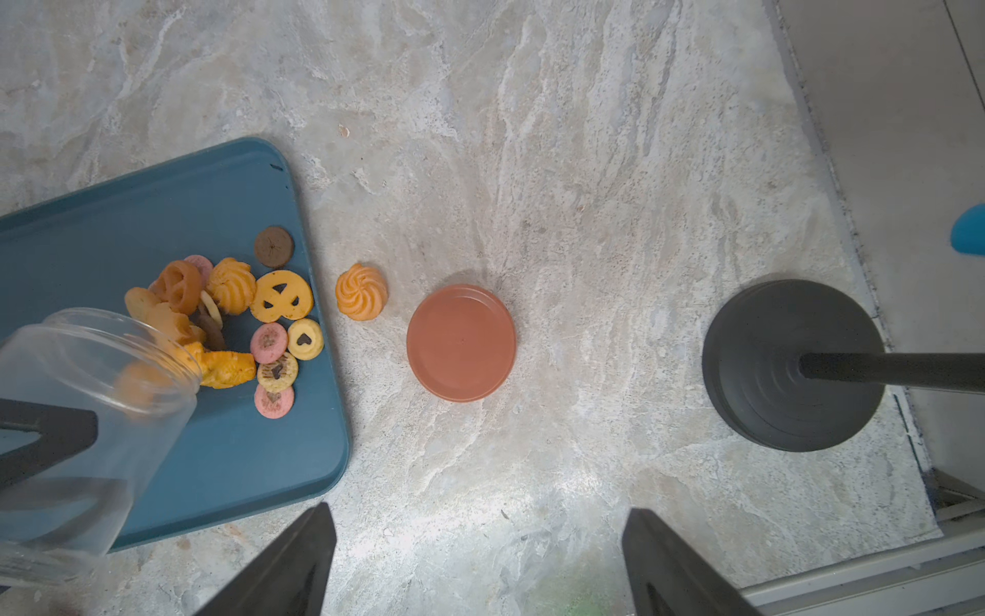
The estimated width of the reddish-brown lid near column 461, row 342 is 8.2 cm.
Side to side, the width of the cookie near column 256, row 313 is about 4.5 cm.
